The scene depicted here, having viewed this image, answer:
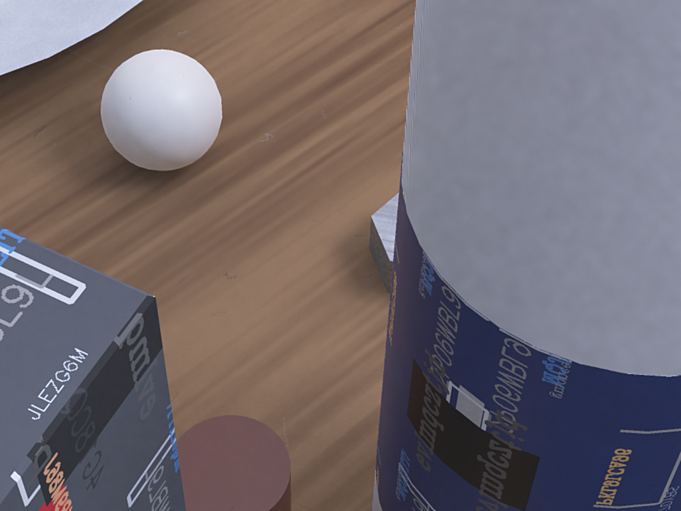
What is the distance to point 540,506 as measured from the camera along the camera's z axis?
28.2 cm

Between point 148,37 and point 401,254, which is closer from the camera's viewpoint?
point 401,254

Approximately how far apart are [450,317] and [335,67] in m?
0.258

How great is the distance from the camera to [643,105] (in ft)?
0.624

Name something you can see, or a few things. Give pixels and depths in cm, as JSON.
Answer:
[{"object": "ball", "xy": [161, 110], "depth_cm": 43.9}]

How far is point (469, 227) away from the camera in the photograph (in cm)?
23.3

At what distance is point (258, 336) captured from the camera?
42.9cm

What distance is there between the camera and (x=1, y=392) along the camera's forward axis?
0.182 metres

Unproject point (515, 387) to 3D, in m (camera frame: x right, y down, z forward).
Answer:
(0.032, 0.024, 0.255)

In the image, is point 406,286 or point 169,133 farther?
point 169,133

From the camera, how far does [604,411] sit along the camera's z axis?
250 millimetres

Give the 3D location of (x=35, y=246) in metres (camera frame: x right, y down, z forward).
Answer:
(-0.043, -0.001, 0.197)

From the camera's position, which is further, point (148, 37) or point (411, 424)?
point (148, 37)

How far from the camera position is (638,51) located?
0.184 m

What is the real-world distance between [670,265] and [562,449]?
0.198ft

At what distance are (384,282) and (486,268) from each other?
204mm

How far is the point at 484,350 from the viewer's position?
0.830 ft

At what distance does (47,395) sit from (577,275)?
88mm
